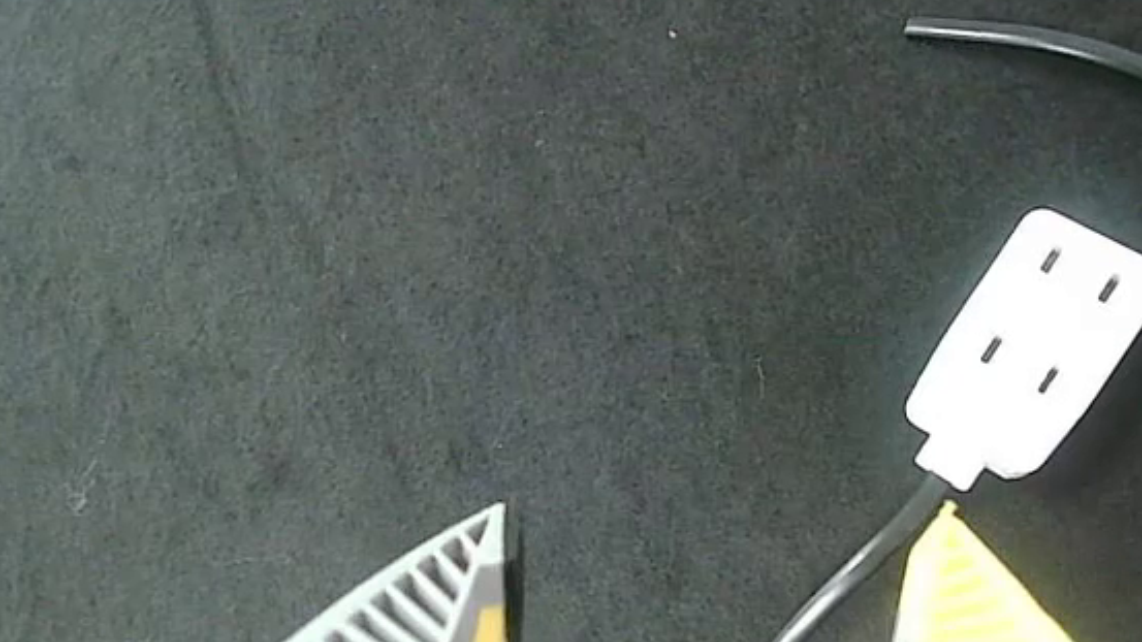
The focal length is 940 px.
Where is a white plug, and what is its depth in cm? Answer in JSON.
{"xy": [1045, 327], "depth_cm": 19.0}
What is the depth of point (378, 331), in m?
0.255
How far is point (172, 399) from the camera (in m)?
0.270
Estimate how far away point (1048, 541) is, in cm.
20.3
